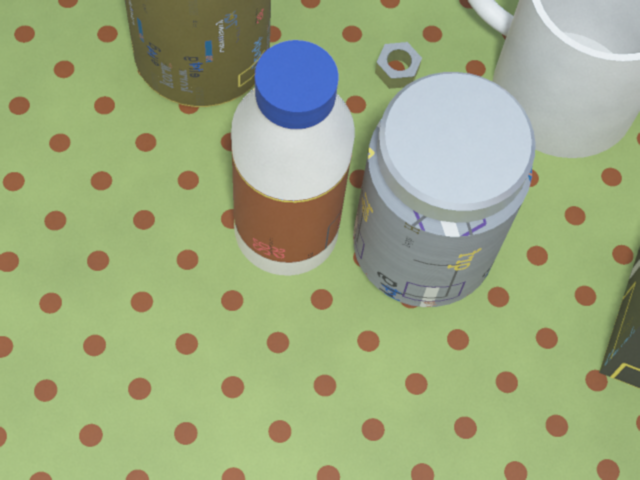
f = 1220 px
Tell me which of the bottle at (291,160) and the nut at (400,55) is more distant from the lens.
The nut.
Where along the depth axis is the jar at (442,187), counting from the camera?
0.455 meters.
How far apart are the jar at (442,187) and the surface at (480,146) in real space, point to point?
0.023 meters.
